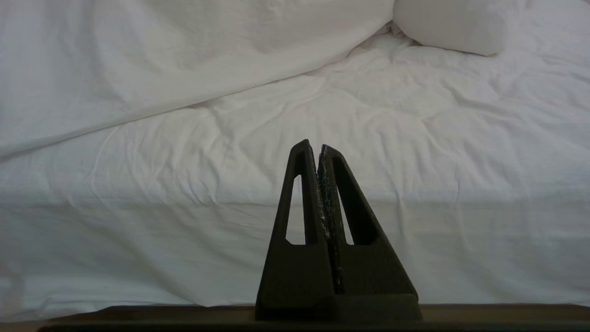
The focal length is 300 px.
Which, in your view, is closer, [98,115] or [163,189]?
[163,189]

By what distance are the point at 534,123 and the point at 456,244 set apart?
0.197 meters

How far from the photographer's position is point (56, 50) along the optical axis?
0.424m

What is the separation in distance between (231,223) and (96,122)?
0.240 meters

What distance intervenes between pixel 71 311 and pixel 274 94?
0.486 metres

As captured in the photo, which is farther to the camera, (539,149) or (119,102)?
(119,102)

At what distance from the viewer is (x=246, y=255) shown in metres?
0.428

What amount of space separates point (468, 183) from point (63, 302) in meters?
0.637

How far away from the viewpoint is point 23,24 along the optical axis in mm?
420

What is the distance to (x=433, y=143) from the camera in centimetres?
39.8

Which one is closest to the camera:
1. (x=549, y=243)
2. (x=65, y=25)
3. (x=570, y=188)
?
(x=570, y=188)

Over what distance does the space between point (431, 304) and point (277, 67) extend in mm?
464

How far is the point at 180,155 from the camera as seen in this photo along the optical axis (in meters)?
0.391

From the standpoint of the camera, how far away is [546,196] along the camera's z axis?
36.3cm

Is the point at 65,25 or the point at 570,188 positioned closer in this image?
the point at 570,188

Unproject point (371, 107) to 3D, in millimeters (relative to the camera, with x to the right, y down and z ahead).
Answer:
(117, -92, 456)

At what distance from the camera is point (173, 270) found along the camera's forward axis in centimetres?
44.4

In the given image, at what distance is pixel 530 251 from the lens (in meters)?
0.401

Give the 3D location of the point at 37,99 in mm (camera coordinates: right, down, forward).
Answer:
(-346, -92, 402)

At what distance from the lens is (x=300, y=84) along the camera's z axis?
51.0 cm

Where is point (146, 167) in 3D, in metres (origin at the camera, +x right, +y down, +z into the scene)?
(-0.191, 0.000, 0.385)

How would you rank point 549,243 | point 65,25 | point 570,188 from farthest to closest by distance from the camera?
1. point 65,25
2. point 549,243
3. point 570,188

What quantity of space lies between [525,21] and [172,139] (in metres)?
0.900
